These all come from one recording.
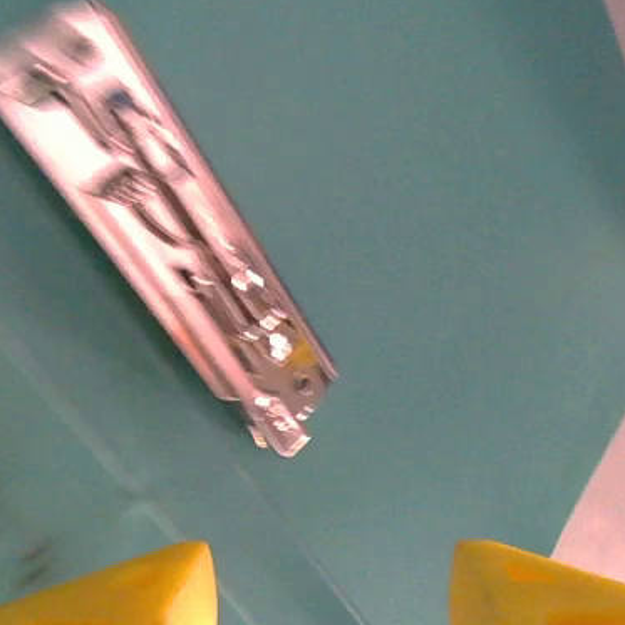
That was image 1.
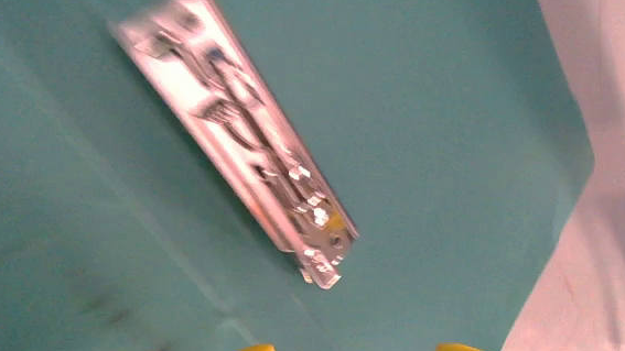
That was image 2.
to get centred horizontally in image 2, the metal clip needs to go right.
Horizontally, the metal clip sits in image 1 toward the left.
